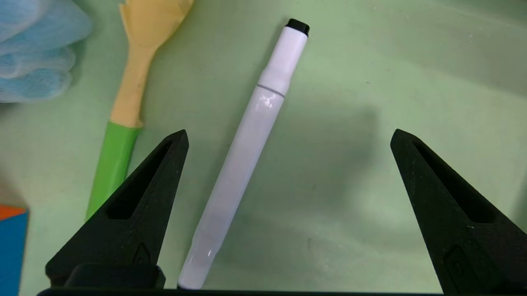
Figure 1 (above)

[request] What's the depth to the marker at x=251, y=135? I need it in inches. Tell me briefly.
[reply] Roughly 5.9 inches from the viewpoint.
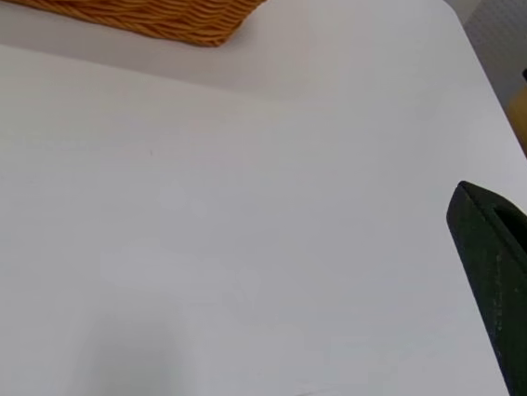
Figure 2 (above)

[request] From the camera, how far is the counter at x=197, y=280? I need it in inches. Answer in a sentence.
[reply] That's 11.5 inches.
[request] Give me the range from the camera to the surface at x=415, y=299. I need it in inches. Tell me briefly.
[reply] About 13.3 inches from the camera.
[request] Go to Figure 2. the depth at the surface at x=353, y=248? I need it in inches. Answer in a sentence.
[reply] The surface at x=353, y=248 sits about 13.7 inches away.
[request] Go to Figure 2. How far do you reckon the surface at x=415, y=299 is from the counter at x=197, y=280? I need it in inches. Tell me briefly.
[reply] 4.8 inches
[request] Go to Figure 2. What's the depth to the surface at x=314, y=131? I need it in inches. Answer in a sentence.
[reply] The surface at x=314, y=131 sits about 16.0 inches away.
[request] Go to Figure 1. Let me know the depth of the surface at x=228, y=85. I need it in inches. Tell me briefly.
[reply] Looks like 6.3 inches.
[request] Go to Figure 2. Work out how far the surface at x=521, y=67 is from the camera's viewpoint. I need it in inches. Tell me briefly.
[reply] Around 61.9 inches.
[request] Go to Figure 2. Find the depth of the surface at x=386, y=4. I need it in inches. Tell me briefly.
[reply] Around 22.1 inches.
